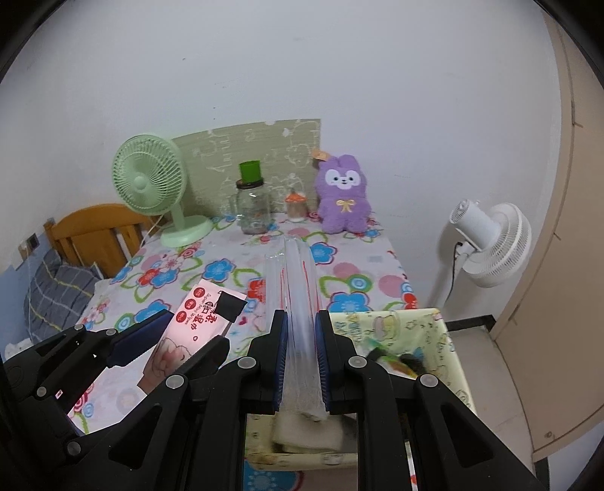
Is the pink tissue pack at (193, 324) down or up from the purple plush toy at (340, 183) as it appears in the image? Return JSON.

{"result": "down"}

Would the gripper, opening to 30 cm, be too small for the purple plush toy at (340, 183)? Return JSON.

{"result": false}

The green desk fan at (147, 171) is where the purple plush toy at (340, 183) has to end up. Which way does it move, left or right? Return JSON.

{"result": "left"}

When the pale yellow-green fabric bin at (418, 331) is the comparison point, does the pink tissue pack at (193, 324) sit closer to the camera or farther from it? Return JSON.

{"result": "closer"}

What horizontal direction, left or right, takes the pale yellow-green fabric bin at (418, 331) to the green desk fan at (147, 171) in this picture? Return JSON.

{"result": "left"}

Which is it in the photo: is the pink tissue pack at (193, 324) up or down from the green desk fan at (147, 171)? Return JSON.

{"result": "down"}

If the robot picked up the green desk fan at (147, 171) and set it down at the pink tissue pack at (193, 324), would the object move farther from the camera or closer to the camera? Return JSON.

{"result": "closer"}

The pink tissue pack at (193, 324) is fixed. To meet it, should the purple plush toy at (340, 183) go farther from the camera or closer to the camera? Reply with one of those two words. Return JSON.

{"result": "closer"}

